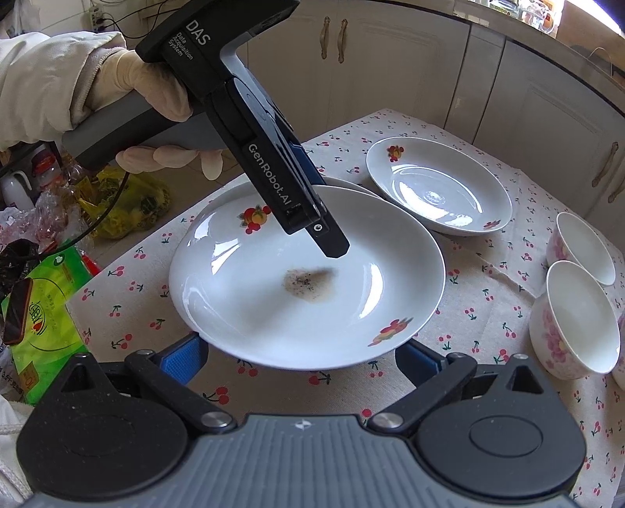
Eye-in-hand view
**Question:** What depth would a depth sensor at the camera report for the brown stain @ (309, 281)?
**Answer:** 17 cm.

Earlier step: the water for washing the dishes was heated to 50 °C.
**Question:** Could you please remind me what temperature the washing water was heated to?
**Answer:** 50 °C

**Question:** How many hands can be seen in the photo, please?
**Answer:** One hand

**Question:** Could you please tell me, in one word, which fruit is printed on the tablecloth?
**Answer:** Cherries

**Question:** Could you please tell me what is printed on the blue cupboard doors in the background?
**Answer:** The cupboard doors are white and plain

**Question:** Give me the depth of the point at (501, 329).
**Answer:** 21 cm.

